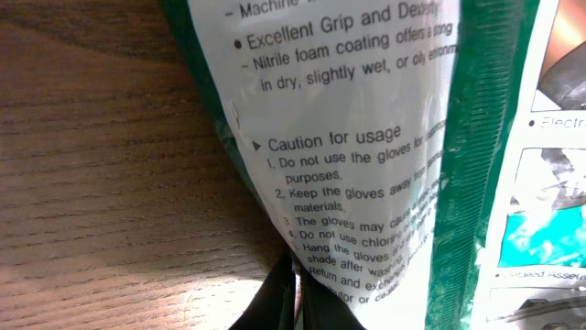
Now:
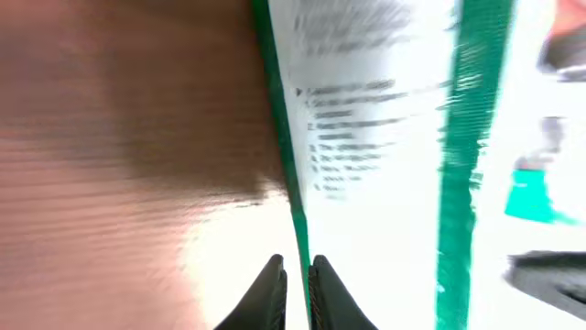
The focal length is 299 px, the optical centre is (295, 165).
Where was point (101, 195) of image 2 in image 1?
[21, 282]
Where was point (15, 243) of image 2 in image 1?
out of view
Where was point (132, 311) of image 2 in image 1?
out of view
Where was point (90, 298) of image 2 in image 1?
out of view
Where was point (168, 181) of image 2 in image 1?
[117, 257]
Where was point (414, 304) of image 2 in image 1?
out of view
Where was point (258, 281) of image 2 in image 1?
on the gripper
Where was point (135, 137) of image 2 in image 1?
[65, 208]
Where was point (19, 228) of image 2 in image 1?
out of view
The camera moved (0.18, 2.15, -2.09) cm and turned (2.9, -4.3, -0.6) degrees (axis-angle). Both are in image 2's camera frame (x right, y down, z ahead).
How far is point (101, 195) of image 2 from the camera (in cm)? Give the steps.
Same point in image 1: (21, 282)
Lens distortion: small
Without the rotation = (21, 282) rotated by (-2.9, 4.3, 0.6) degrees = (54, 289)
Disparity in y = 289 − 195 = 94 px
Pixels from centre = 289 − 165 = 124 px
Depth = (focal length × move down − pixels from centre × move ahead) / disparity = (299 × 2.15 − 124 × (-2.09)) / 94 = (642.85 − (-259.16)) / 94 = 902.01 / 94 = 9.6 cm
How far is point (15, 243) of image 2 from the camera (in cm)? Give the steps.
Same point in image 1: out of view, so can't triangulate
Depth by eye ≈ 9.5 cm
